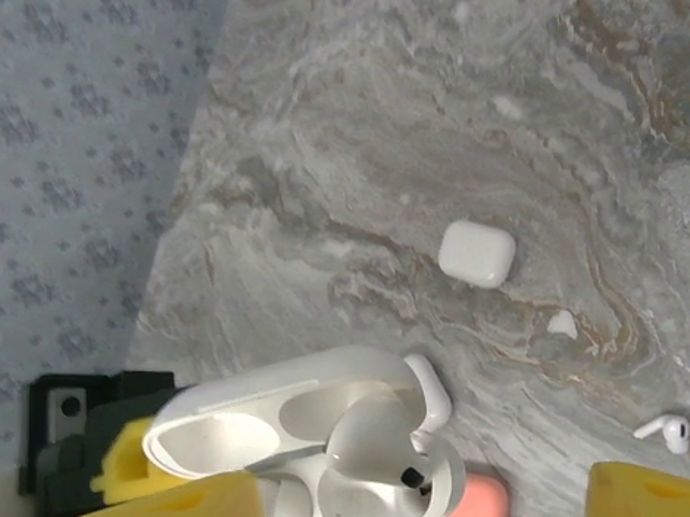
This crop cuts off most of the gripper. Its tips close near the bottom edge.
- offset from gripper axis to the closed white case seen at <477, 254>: Right: 4.5 cm, down: 9.4 cm
